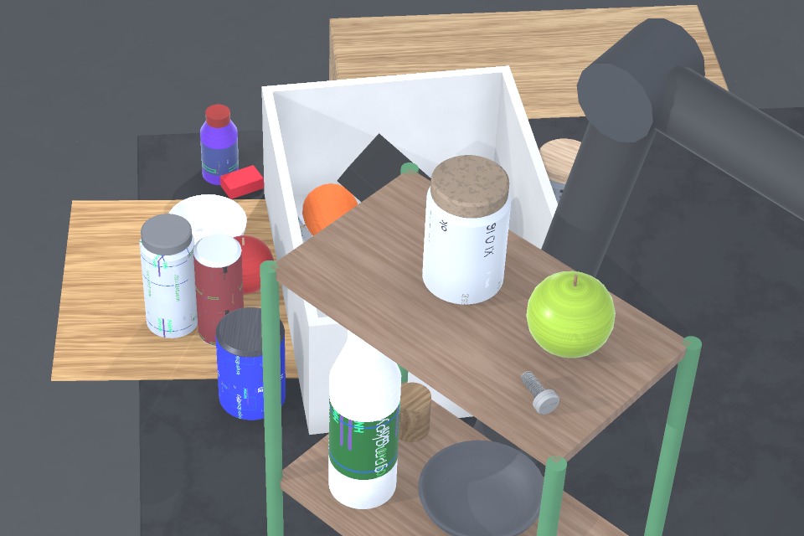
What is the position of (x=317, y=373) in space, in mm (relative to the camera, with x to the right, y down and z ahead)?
(-89, 112, 1976)

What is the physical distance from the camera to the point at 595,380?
1.40m

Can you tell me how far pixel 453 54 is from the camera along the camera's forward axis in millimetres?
3735

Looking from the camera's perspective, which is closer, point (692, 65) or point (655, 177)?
point (692, 65)

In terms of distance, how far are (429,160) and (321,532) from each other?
1.856 feet

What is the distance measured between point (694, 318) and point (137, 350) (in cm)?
64.9

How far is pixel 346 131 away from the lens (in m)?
2.26

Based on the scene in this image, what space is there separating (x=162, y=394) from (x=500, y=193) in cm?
79.8

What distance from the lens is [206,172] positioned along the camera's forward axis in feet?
7.63

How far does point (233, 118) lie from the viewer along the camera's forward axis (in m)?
3.89

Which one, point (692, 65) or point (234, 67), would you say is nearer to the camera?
point (692, 65)

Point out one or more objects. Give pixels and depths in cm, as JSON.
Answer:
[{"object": "cylinder", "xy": [414, 412], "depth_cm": 165.8}, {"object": "block", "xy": [242, 182], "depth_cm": 230.9}]

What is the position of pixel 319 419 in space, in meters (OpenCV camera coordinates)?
(-0.090, 0.164, 2.027)

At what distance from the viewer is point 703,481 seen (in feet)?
6.60

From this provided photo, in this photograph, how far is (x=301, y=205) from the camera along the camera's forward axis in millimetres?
2306

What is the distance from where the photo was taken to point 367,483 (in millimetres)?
1605

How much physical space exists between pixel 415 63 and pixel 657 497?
2.25 metres

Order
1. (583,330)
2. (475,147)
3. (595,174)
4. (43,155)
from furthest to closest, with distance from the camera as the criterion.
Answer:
(43,155), (475,147), (595,174), (583,330)
